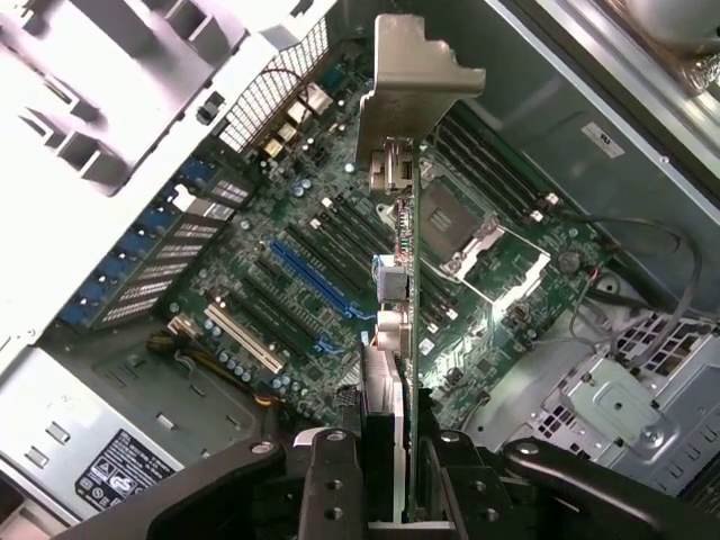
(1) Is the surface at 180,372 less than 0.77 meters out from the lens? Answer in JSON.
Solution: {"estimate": true}
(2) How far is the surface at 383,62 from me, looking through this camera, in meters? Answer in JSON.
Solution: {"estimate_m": 0.098}
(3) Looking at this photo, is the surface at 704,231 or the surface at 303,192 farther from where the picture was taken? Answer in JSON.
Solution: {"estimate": "surface at 303,192"}
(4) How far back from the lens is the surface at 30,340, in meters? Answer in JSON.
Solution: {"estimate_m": 0.256}
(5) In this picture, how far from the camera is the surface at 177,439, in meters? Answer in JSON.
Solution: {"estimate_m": 0.283}
